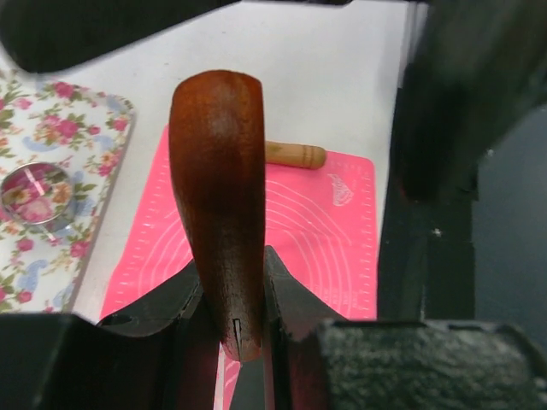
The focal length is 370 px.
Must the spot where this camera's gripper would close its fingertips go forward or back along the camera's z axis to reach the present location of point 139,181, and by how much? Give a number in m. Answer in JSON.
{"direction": "forward", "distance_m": 0.280}

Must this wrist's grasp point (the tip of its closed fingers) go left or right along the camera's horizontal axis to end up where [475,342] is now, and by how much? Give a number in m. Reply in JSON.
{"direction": "right", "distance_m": 0.031}

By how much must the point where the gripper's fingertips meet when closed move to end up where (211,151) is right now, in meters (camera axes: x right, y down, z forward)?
(0.004, -0.026, -0.098)

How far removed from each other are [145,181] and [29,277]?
157 millimetres

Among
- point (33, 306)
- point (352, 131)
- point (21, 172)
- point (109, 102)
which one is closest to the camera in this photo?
point (33, 306)

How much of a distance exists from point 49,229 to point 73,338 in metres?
0.41

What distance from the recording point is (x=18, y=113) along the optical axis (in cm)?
42.2

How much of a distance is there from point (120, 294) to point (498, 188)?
20.97 inches

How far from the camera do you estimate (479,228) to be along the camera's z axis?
51.8cm

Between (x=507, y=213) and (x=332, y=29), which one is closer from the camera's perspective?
(x=507, y=213)

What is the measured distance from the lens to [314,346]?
0.03 meters

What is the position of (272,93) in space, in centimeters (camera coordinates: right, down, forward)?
(-0.2, -15.7, 52.4)

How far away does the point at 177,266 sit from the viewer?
39.1 cm

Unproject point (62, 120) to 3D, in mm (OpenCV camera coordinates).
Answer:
(-255, -103, 432)

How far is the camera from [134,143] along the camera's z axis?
0.45m

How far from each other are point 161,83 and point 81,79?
0.10 meters

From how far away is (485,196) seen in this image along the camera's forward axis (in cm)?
54.2

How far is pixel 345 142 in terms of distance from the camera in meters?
0.52

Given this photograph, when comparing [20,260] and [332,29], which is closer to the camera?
[20,260]

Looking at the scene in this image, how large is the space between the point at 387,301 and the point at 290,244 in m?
0.13

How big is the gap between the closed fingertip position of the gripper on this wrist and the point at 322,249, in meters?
0.31

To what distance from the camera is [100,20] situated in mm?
85

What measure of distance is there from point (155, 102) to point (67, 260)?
22.5cm

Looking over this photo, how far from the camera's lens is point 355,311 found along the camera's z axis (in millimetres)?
432

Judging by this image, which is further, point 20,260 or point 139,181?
point 139,181

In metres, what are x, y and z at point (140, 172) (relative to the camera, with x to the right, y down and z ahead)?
(-0.159, -0.039, 0.433)

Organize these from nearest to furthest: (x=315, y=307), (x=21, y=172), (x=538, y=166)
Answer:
(x=315, y=307) → (x=21, y=172) → (x=538, y=166)
